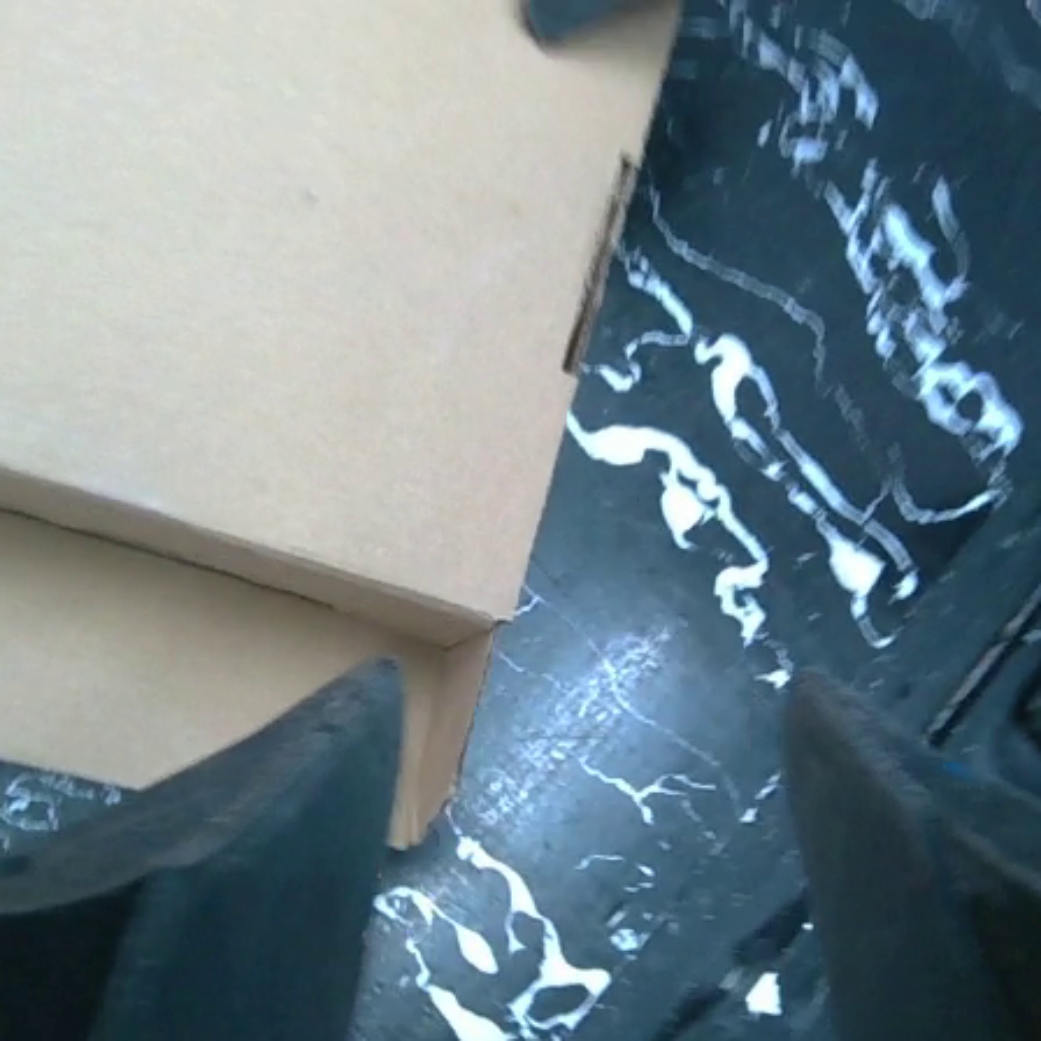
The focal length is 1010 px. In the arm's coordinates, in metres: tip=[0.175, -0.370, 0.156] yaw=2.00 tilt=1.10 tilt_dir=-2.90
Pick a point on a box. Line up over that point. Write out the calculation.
Box: at (103, 280)
Where the gripper would land: (428, 722)
Error right in the picture ≈ -0.081 m
Error up in the picture ≈ 0.087 m
Picture right, in the arm's axes = (cos(yaw), sin(yaw)) = (cos(2.00), sin(2.00)) = (-0.416, 0.909)
Picture up, in the arm's axes = (-sin(yaw), cos(yaw)) = (-0.909, -0.416)
Move = error right × picture right + error up × picture up = -0.081 × (-0.416, 0.909) + 0.087 × (-0.909, -0.416) = (-0.045, -0.110) m
New position = tip + move = (0.175, -0.370) + (-0.045, -0.110) = (0.130, -0.480) m
Distance to move = √((-0.045)² + (-0.110)²) = 0.119 m
Already lined up (within 0.02 m)? 0.119 ≥ 0.02, so no
